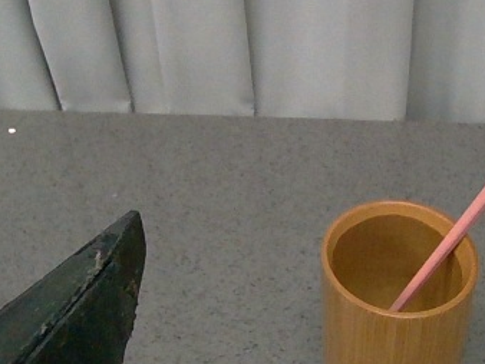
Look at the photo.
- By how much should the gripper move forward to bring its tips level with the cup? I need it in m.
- 0.105 metres or so.
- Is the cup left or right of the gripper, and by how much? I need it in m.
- My estimate is 0.028 metres right.
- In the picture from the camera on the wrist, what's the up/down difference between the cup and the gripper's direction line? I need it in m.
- 0.189 metres down in the tool frame.
